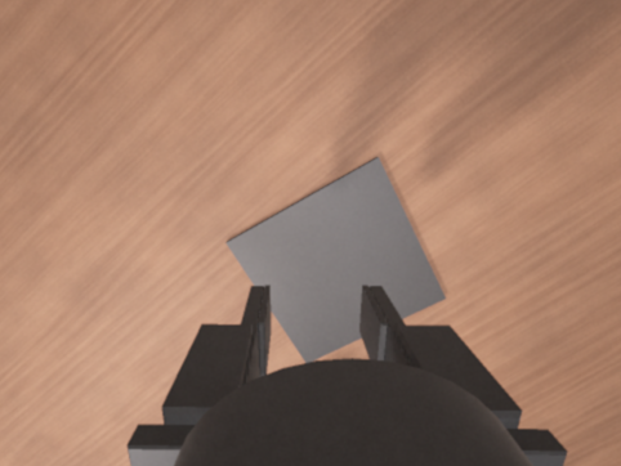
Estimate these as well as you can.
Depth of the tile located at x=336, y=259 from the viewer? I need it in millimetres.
201 mm.
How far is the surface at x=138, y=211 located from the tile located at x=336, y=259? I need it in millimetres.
122 mm.
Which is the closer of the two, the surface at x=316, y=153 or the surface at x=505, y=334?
The surface at x=316, y=153.
